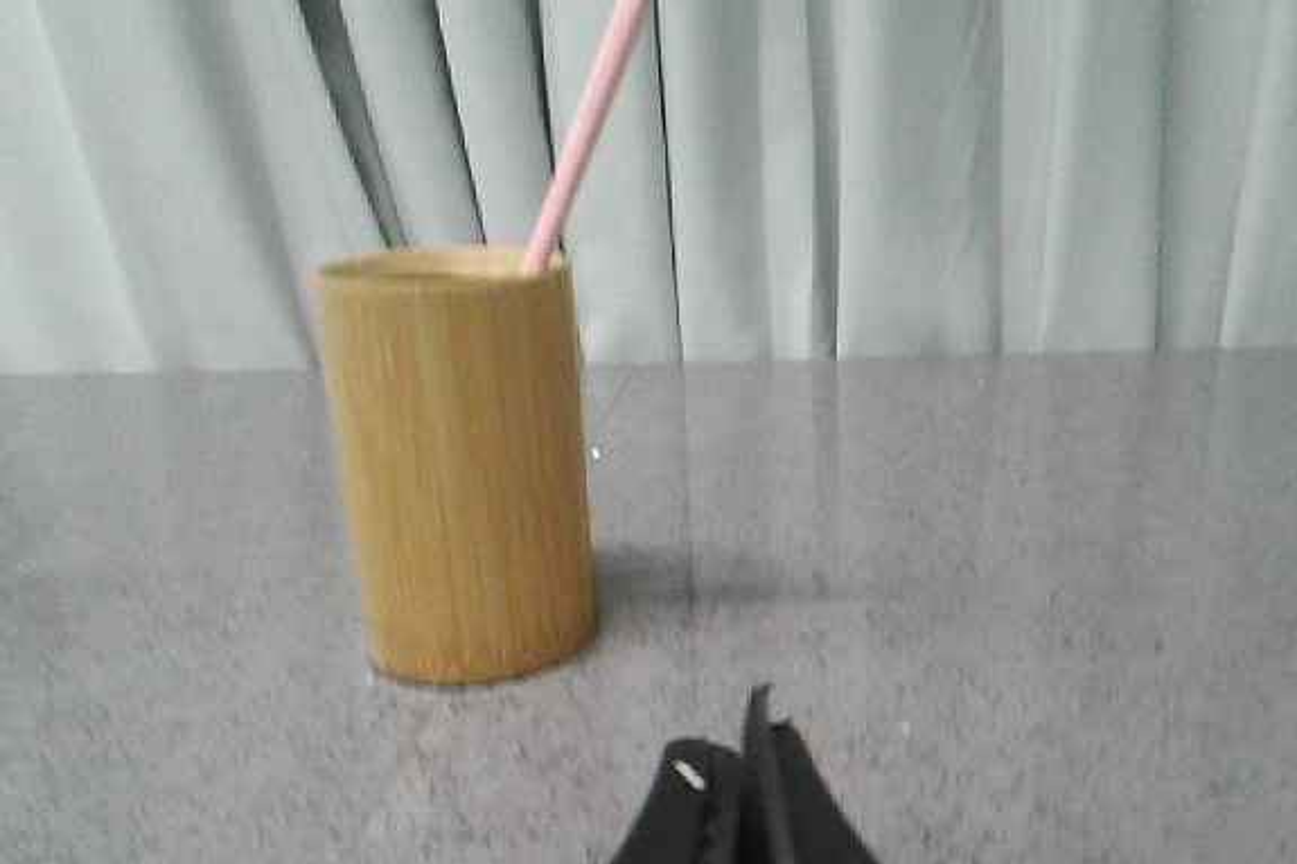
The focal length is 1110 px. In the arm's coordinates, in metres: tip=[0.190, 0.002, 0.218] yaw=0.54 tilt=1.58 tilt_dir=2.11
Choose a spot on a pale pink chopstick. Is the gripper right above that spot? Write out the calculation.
Pale pink chopstick: at (614, 68)
Spot straight below the gripper: below the picture
Gap right in the picture ~ -0.027 m
Gap up in the picture ~ 0.239 m
Picture right, in the arm's axes = (cos(yaw), sin(yaw)) = (cos(0.54), sin(0.54)) = (0.858, 0.514)
Picture up, in the arm's axes = (-sin(yaw), cos(yaw)) = (-0.514, 0.858)
Move = gap right * picture right + gap up * picture up = -0.027 * (0.858, 0.514) + 0.239 * (-0.514, 0.858) = (-0.146, 0.191) m
Target = tip + move = (0.190, 0.002) + (-0.146, 0.191) = (0.044, 0.193) m
Length of the move = sqrt((-0.146)**2 + 0.191**2) = 0.240 m
Lined up (within 0.02 m)? 0.240 >= 0.02, so no
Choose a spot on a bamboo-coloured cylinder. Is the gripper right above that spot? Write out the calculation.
Bamboo-coloured cylinder: at (454, 366)
Spot straight below the gripper: below the picture
Gap right in the picture ~ -0.084 m
Gap up in the picture ~ 0.226 m
Picture right, in the arm's axes = (cos(yaw), sin(yaw)) = (cos(0.54), sin(0.54)) = (0.858, 0.514)
Picture up, in the arm's axes = (-sin(yaw), cos(yaw)) = (-0.514, 0.858)
Move = gap right * picture right + gap up * picture up = -0.084 * (0.858, 0.514) + 0.226 * (-0.514, 0.858) = (-0.188, 0.151) m
Target = tip + move = (0.190, 0.002) + (-0.188, 0.151) = (0.002, 0.153) m
Length of the move = sqrt((-0.188)**2 + 0.151**2) = 0.241 m
Lined up (within 0.02 m)? 0.241 >= 0.02, so no
